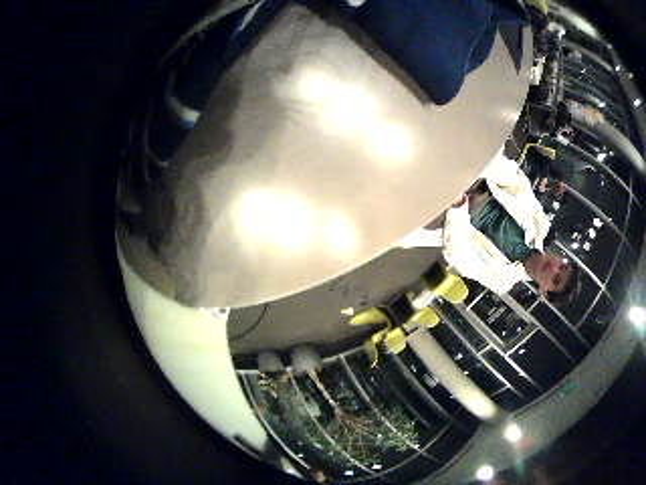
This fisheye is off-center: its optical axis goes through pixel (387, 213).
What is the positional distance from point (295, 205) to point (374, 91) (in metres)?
0.080

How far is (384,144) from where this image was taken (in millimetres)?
94

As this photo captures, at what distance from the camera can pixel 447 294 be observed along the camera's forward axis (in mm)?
2511

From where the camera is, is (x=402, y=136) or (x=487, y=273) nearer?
(x=402, y=136)

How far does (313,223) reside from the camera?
0.313ft

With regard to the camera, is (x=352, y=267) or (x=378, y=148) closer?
(x=378, y=148)

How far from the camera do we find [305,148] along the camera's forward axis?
6.9 cm

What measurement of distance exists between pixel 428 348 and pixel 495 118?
3918 mm

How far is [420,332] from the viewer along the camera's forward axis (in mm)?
2806

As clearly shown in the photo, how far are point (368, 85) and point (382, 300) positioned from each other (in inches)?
102.86

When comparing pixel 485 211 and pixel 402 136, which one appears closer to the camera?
pixel 402 136

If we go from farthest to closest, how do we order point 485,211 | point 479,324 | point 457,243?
point 479,324
point 485,211
point 457,243

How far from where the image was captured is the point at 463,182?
0.180 m

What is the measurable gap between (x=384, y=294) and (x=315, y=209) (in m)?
2.370

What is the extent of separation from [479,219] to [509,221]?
138 mm

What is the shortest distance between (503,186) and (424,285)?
3103 millimetres

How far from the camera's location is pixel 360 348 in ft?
8.605

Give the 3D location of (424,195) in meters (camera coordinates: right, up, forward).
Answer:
(0.037, 0.018, 0.147)

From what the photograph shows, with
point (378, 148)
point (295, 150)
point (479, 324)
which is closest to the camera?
point (295, 150)

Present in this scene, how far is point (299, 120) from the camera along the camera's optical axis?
2.36 inches

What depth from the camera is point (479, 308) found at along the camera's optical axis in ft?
10.943

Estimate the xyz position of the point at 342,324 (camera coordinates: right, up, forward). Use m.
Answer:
(-0.713, -1.739, 1.991)

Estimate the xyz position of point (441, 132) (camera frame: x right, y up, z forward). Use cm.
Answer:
(4.5, 6.9, 11.5)
